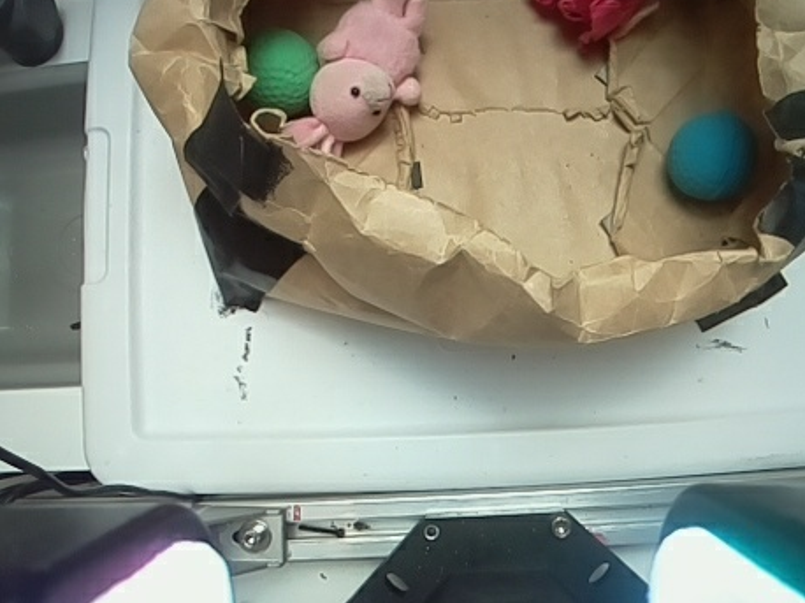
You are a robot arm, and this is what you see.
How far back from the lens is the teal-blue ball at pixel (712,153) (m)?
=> The z-distance from the camera to the teal-blue ball at pixel (712,153) is 0.26 m.
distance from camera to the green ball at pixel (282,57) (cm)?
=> The z-distance from the camera to the green ball at pixel (282,57) is 26 cm.
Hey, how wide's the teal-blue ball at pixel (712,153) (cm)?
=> The teal-blue ball at pixel (712,153) is approximately 4 cm in width.
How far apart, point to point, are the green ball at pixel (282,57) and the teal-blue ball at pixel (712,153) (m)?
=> The estimated distance from the teal-blue ball at pixel (712,153) to the green ball at pixel (282,57) is 0.20 m.
